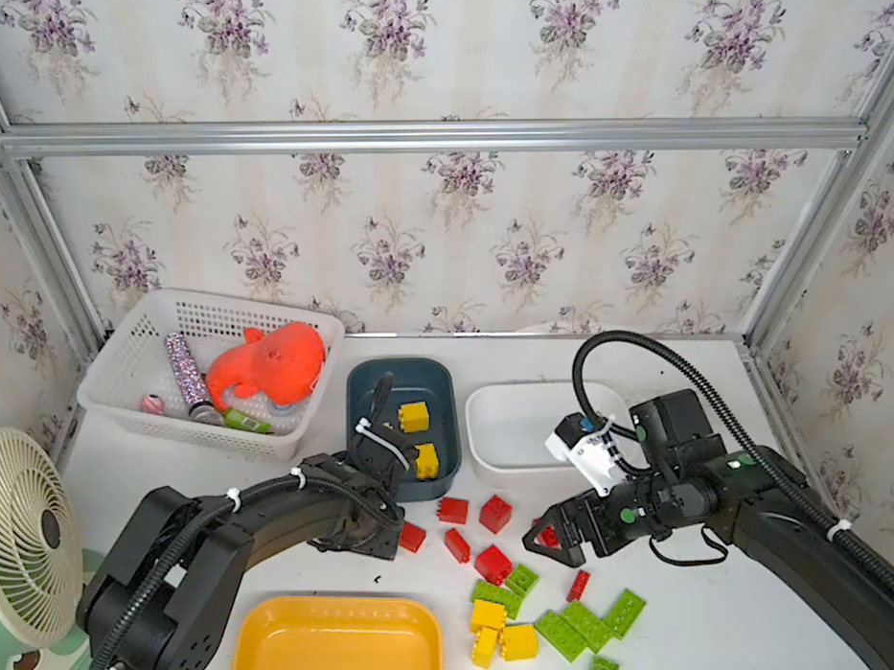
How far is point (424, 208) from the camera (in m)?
1.12
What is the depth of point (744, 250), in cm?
117.4
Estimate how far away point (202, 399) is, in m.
1.07
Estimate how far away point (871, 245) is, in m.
1.01
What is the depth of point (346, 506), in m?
0.68
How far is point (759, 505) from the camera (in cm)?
55.6
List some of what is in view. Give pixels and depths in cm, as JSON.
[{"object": "red flat lego brick", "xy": [453, 542], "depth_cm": 96.2}, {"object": "red lego brick", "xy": [492, 565], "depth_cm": 93.8}, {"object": "yellow lego brick", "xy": [414, 415], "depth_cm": 109.6}, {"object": "red lego brick", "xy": [494, 514], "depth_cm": 97.7}, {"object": "white perforated basket", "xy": [256, 378], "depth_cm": 109.7}, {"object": "green lego plate", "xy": [511, 600], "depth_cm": 92.0}]
